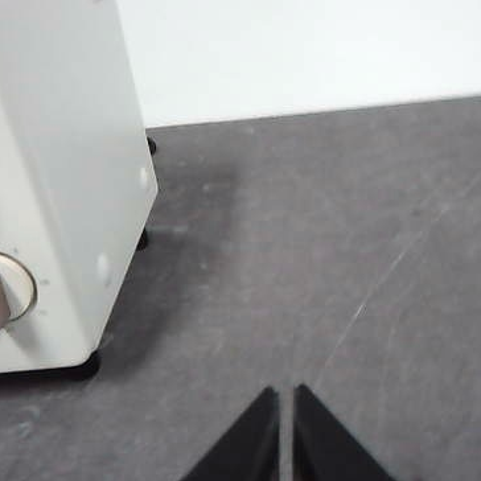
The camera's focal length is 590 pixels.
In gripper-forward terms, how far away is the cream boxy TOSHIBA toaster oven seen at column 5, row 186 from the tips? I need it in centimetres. 13.5 cm
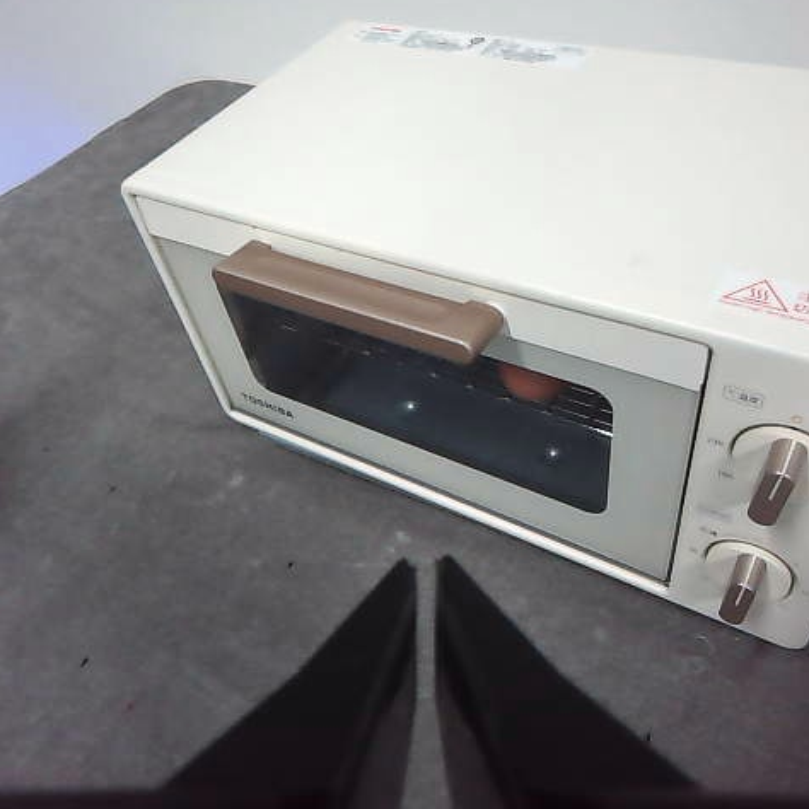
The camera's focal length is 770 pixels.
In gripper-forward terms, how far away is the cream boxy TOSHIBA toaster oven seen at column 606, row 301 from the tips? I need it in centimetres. 17.2 cm
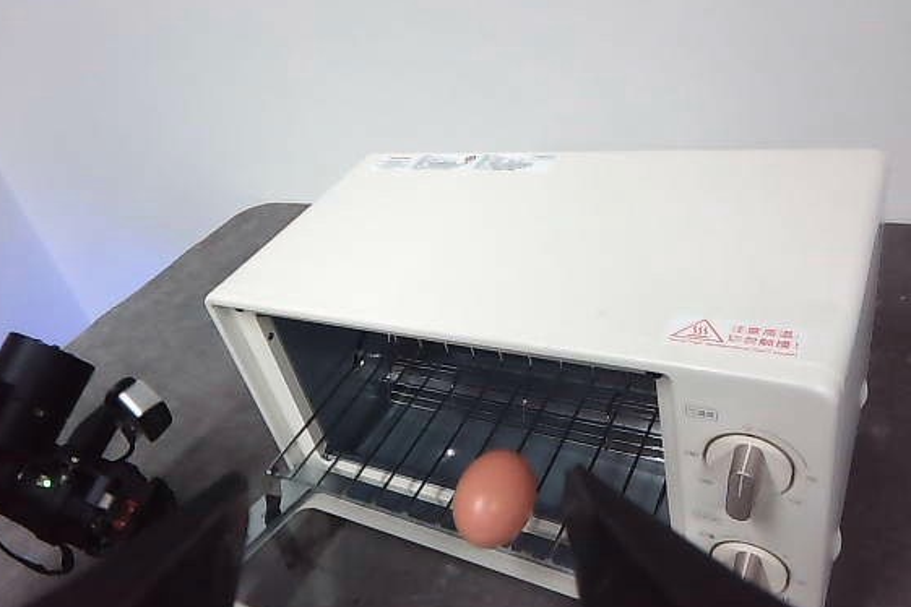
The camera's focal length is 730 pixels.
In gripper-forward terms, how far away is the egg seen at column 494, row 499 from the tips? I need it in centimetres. 22.4 cm
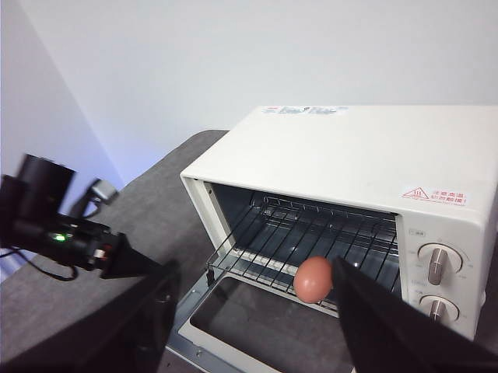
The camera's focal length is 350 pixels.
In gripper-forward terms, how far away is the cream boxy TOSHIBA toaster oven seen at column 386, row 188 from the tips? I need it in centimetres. 21.3 cm
